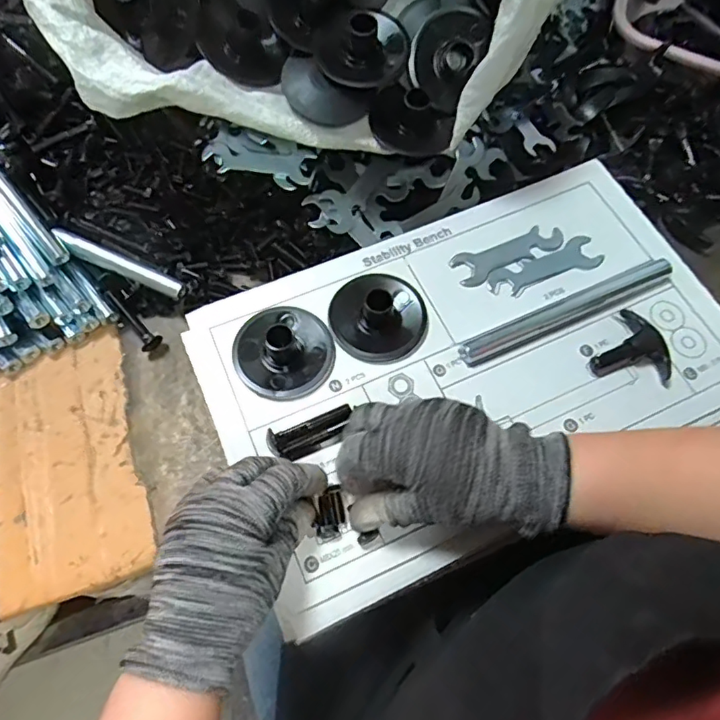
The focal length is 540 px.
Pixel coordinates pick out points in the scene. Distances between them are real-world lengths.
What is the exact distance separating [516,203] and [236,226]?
0.784 feet

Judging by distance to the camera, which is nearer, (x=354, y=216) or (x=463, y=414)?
(x=463, y=414)

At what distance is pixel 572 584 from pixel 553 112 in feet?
1.451

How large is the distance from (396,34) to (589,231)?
0.217 meters

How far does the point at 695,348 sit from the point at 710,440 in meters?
0.130

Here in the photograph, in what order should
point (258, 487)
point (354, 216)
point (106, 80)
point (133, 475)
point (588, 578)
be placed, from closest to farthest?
point (588, 578) → point (258, 487) → point (106, 80) → point (133, 475) → point (354, 216)

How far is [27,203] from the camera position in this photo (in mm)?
425

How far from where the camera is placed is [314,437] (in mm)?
353

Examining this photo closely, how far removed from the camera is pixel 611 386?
1.260 ft

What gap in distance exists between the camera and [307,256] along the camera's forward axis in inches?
18.17

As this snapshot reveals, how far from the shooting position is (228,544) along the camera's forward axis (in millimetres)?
265

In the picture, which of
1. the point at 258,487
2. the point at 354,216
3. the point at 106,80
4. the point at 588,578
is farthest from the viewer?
the point at 354,216

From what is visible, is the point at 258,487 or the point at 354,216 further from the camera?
the point at 354,216

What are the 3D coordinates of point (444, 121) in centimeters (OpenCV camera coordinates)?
(6.6, -18.7, 42.0)

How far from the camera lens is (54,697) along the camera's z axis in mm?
1052

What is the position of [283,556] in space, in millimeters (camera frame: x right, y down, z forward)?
(-41, 107, 291)

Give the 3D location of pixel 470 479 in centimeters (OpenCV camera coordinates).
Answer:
(5.8, 6.3, 28.1)

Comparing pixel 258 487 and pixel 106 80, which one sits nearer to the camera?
pixel 258 487

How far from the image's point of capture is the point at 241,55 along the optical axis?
1.337ft

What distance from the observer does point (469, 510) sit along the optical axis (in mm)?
285

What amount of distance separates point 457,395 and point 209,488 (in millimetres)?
179

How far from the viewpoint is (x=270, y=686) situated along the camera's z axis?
0.438m

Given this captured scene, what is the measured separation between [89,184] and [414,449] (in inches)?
14.49
